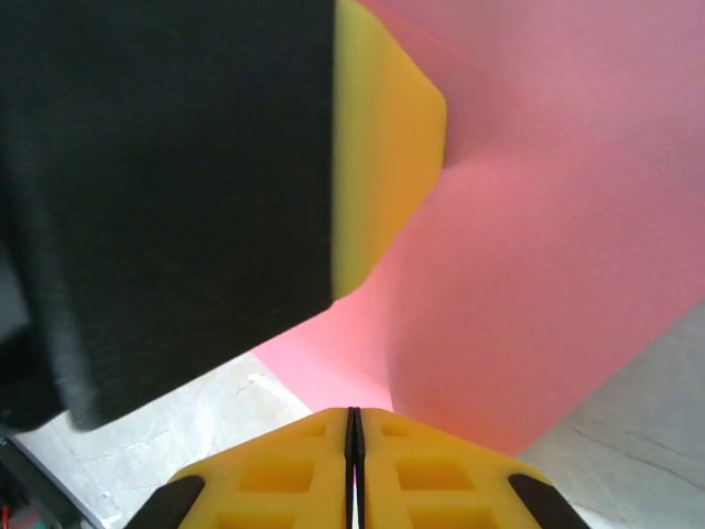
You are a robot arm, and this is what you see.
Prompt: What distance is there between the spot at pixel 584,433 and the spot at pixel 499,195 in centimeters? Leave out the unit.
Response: 4.9

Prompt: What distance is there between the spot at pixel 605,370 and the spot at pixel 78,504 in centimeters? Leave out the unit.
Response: 28.1

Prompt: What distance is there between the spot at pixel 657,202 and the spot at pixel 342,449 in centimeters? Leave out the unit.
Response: 6.4

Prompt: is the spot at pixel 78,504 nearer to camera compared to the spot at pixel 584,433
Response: nope

